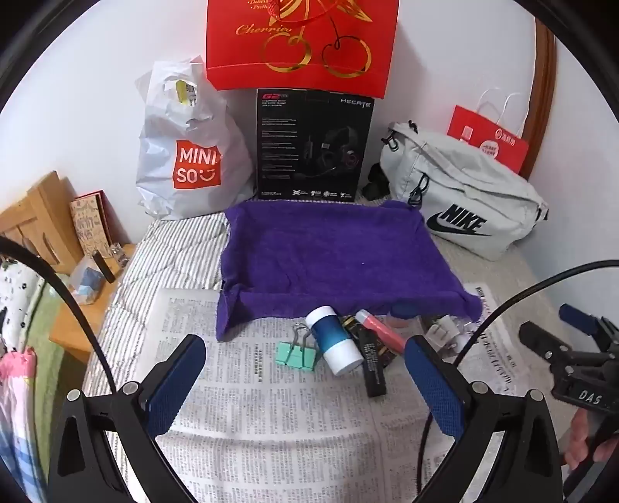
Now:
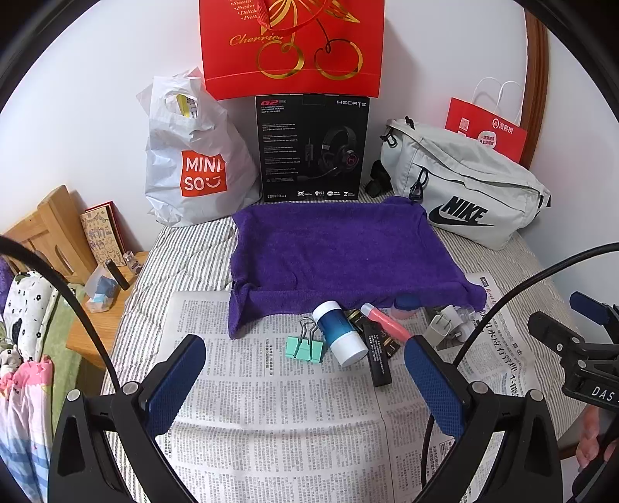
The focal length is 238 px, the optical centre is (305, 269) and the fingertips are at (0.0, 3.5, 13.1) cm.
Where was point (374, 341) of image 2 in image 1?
[370, 349]
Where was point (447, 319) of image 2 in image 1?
[445, 329]
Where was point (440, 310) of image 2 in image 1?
[437, 320]
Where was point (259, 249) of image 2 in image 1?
[252, 248]
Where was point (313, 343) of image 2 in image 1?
[305, 350]
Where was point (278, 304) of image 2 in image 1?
[270, 307]
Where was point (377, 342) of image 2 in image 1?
[373, 351]
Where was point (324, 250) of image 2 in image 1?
[319, 252]
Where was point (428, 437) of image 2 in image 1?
[423, 450]
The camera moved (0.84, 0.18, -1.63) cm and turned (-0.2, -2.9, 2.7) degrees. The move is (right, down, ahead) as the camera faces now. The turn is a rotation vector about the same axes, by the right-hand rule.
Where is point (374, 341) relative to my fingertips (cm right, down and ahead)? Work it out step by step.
Same point in image 1: (370, 349)
Lens distortion: small
Corrected for the turn = (370, 349) rotated by (0.2, 2.9, -2.7) degrees = (387, 346)
Disparity in x = 387 - 374 = 13 px
Pixels from centre = 387 - 305 = 82 px
Depth = (focal length * move right - pixels from centre * move ahead) / disparity = (238 * 0.84 - 82 * (-1.63)) / 13 = (199.92 - (-133.66)) / 13 = 333.58 / 13 = 25.7 cm
Right of the camera ~ 7.9 cm
Down from the camera ~ 8.3 cm
From the fingertips = (right, down, depth) - fingertips = (7.9, 8.3, 25.7) - (0.0, 3.5, 13.1) = (7.9, 4.8, 12.6) cm
If I closed now, would that point be between the fingertips? no
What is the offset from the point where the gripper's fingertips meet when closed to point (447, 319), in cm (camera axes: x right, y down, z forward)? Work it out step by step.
Same point in image 1: (445, 329)
Lens distortion: large, but it has little effect on this depth
Corrected for the turn = (445, 329) rotated by (0.2, 2.9, -2.7) degrees = (464, 323)
Disparity in x = 464 - 447 = 17 px
Pixels from centre = 464 - 305 = 159 px
Depth = (focal length * move right - pixels from centre * move ahead) / disparity = (238 * 0.84 - 159 * (-1.63)) / 17 = (199.92 - (-259.17)) / 17 = 459.09 / 17 = 27.0 cm
Right of the camera ~ 18.9 cm
Down from the camera ~ 6.6 cm
From the fingertips = (right, down, depth) - fingertips = (18.9, 6.6, 27.0) - (0.0, 3.5, 13.1) = (18.9, 3.1, 13.9) cm
If I closed now, would that point be between the fingertips? no
